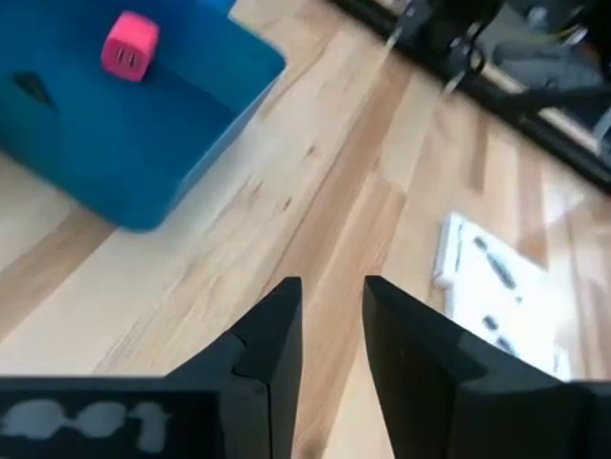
- In the camera image, if the gripper moves a little to the left, is it moving toward or away from the pink block near 130,45? Answer in JSON.
- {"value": "toward"}
- Is the gripper's right side, from the camera's view, the side facing the pink block near 130,45? Answer in JSON.
- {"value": "no"}
